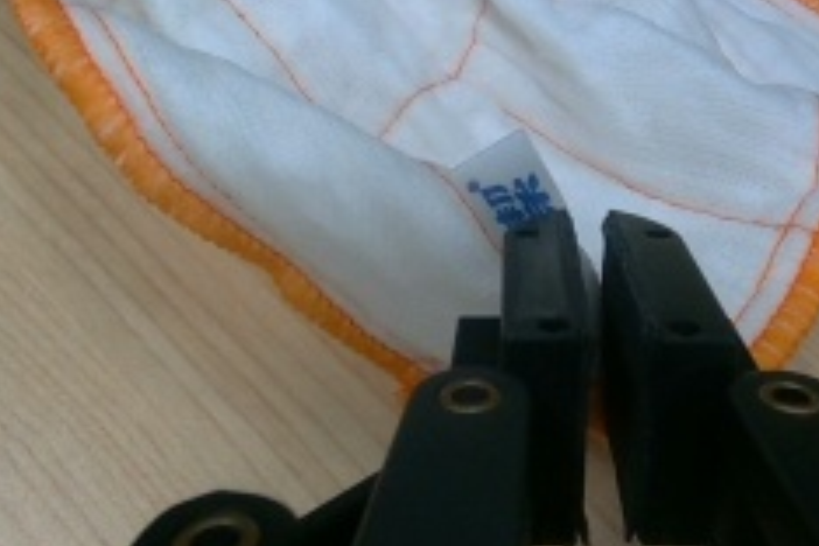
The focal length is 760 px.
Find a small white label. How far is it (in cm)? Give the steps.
Position in the image: (502, 180)
Opposite edges: (475, 207), (544, 166)
Span in pixels = sqrt((544 - 475)**2 + (207 - 166)**2) = 80 px
Real span ~ 1.3 cm
Depth = focal length * real span / span in pixels = 760 * 1.3 / 80 = 12.3 cm
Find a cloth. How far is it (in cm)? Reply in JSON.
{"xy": [327, 1], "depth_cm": 17.2}
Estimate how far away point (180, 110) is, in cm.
11.6
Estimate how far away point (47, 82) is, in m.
0.169
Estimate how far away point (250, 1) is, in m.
0.169
